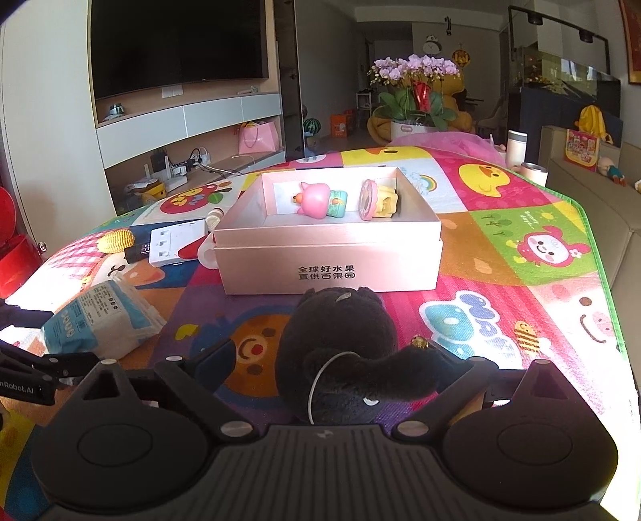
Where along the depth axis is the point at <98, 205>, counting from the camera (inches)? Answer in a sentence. The depth of the point at <98, 205> is 40.3 in.
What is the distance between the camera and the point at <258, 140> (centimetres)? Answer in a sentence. The camera sees the point at <258, 140> at a depth of 224.7 cm.
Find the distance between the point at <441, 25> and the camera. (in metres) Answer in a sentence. Along the camera's viewing axis, the point at <441, 25> is 3.800 m out.
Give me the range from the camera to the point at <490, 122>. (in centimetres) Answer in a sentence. From the lens, the point at <490, 122> is about 311.6 cm away.
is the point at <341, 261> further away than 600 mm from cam no
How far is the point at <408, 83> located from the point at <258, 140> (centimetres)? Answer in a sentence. The actual distance between the point at <408, 83> and the point at <258, 140> is close to 148.1 cm.
